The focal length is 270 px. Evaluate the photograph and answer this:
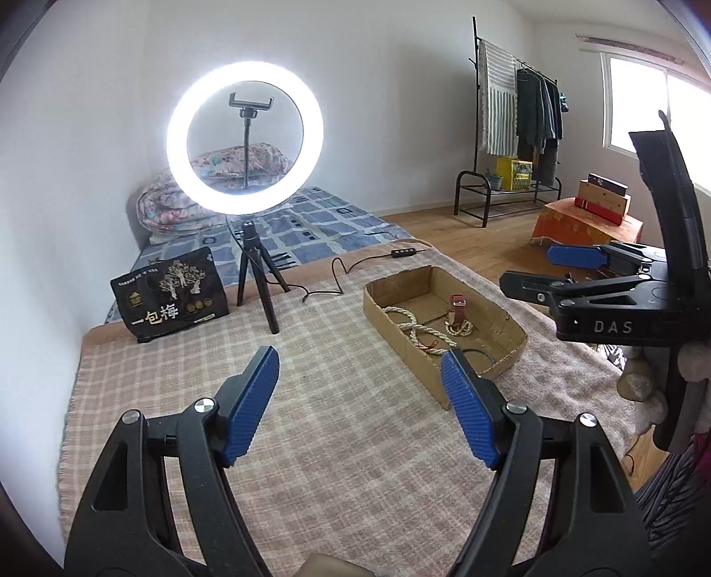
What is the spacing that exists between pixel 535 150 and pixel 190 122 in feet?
8.353

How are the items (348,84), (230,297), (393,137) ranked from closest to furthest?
1. (230,297)
2. (348,84)
3. (393,137)

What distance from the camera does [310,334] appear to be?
458 mm

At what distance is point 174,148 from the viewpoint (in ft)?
0.992

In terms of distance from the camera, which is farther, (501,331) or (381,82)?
(381,82)

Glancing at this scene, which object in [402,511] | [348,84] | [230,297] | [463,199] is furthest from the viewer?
[463,199]

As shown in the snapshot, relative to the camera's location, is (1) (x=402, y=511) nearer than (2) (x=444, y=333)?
Yes

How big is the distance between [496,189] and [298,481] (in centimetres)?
217.5

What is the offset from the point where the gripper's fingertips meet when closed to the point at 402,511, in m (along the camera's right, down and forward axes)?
(0.048, 0.208, 0.077)

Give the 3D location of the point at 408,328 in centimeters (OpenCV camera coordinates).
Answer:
(8.6, 8.1, 44.8)

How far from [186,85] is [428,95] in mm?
1656

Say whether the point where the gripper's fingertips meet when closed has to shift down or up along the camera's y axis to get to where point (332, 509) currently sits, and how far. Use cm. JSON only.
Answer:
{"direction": "down", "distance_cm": 20.7}

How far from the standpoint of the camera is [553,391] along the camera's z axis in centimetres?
30.7

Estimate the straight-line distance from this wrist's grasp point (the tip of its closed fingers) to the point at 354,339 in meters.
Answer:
0.323

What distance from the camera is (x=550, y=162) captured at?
1826mm

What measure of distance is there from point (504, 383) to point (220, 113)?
1.684 m

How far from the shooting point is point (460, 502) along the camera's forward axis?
207mm

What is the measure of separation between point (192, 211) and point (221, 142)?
0.592 meters

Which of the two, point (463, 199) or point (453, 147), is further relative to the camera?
point (463, 199)

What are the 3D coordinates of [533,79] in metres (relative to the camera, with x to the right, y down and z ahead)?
(1.418, -1.609, 1.391)

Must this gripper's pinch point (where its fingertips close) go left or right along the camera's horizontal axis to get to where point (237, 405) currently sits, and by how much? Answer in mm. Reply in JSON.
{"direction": "left", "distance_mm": 41}

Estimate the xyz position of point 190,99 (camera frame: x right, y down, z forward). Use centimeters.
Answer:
(-23.9, -25.8, 27.3)

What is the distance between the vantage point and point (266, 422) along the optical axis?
0.311 metres

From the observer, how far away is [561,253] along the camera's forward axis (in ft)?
0.610

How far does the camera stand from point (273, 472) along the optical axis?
0.248 metres

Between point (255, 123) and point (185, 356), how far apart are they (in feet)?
4.625

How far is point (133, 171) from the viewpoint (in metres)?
0.865
